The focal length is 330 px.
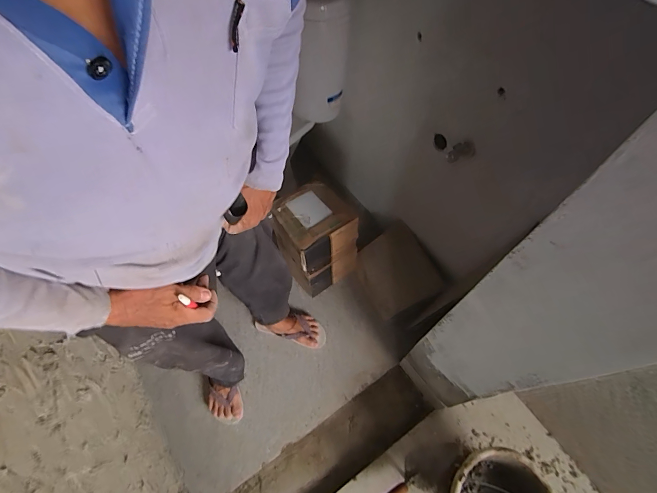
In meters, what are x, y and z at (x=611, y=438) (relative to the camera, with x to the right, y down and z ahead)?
(0.712, 0.485, 0.836)

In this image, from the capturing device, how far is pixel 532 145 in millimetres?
645

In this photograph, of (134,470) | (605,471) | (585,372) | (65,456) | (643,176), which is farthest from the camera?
(605,471)

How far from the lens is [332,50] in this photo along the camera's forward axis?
93.9 centimetres

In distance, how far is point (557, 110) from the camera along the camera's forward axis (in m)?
0.574

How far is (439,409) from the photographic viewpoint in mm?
1042

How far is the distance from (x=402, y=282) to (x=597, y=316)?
803 mm

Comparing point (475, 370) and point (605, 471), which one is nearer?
point (475, 370)

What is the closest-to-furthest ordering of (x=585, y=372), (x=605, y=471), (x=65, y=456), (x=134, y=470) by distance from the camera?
1. (x=585, y=372)
2. (x=65, y=456)
3. (x=134, y=470)
4. (x=605, y=471)

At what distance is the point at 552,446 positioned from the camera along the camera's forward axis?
38.64 inches

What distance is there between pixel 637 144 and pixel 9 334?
0.961 meters

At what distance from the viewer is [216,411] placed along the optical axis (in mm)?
1006

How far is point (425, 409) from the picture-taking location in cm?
104.7

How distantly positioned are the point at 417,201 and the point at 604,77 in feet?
2.030

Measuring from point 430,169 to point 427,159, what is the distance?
3.1 centimetres

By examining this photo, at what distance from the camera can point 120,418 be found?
819mm

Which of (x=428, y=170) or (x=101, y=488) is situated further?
(x=428, y=170)

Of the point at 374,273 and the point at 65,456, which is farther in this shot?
the point at 374,273

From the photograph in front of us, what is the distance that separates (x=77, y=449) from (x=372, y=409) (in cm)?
76.4

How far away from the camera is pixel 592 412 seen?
859 mm

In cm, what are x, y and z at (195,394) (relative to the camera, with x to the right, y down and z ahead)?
(-43.4, 48.4, 105.7)

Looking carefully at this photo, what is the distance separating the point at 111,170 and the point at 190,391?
1.066 m

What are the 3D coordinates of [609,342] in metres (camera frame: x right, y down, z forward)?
(0.330, 0.113, 0.392)
